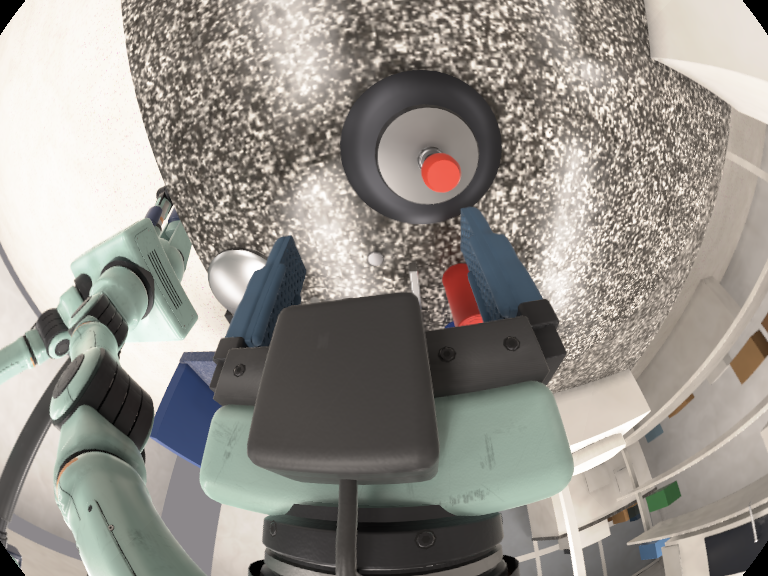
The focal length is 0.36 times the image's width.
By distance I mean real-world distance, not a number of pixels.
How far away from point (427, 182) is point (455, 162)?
0.028 m

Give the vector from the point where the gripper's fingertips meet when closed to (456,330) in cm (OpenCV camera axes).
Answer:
(2.3, 3.9, -8.3)

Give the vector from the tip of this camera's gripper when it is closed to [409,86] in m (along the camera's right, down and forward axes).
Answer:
(0.030, -0.181, 0.077)

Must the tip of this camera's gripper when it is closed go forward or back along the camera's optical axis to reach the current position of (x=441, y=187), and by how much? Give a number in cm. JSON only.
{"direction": "forward", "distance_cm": 5.1}

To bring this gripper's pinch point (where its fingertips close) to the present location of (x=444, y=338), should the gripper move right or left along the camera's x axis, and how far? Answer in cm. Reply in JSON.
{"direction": "right", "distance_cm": 2.0}

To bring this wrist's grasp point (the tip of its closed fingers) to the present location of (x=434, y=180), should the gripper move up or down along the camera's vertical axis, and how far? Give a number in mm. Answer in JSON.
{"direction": "up", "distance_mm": 57}

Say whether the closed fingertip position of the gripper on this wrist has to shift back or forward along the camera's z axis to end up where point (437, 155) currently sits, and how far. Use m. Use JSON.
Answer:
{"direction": "forward", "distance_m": 0.040}

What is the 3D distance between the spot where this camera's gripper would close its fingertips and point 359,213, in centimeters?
21.0

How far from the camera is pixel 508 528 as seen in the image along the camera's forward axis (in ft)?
9.180

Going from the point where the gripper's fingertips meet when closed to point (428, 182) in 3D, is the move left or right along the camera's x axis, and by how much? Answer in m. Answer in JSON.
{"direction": "right", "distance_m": 0.038}

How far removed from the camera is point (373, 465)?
0.109 ft

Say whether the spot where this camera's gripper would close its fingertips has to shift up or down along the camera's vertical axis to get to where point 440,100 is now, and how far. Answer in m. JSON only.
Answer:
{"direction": "up", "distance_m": 0.169}

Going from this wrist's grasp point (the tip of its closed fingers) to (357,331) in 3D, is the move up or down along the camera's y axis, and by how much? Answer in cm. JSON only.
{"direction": "down", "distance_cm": 3.5}

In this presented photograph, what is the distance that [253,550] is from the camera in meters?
2.877

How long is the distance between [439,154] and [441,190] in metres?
0.029

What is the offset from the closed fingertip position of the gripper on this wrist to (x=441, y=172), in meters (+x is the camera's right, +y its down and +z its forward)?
(0.048, -0.062, 0.043)

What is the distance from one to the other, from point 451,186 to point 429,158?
0.093ft

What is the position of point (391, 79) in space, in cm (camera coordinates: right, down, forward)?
(0.8, -21.7, 23.2)

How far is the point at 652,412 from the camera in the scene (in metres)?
2.287

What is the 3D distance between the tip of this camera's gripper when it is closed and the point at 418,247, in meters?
0.237
